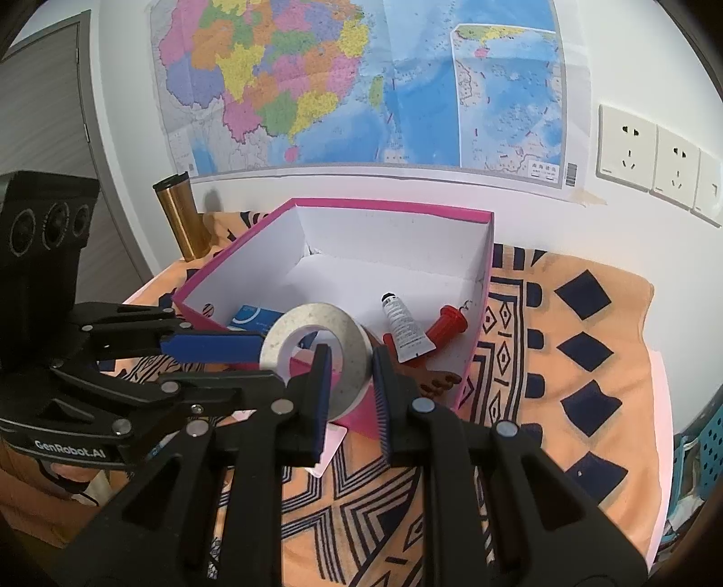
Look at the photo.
### Less than 10 centimeters from the camera: is that where the surface at column 299, row 70 is? True or false?
False

### Say which is nearer to the lens: the surface at column 334, row 66 or the surface at column 446, row 462.
surface at column 446, row 462

### Can you tell how far the surface at column 237, row 150 is from the camera, in cm?
49.0

### distance from camera to the surface at column 488, row 88, in cm?
22.8

### depth from camera for the surface at column 348, row 178
Give it in cm.
40.6

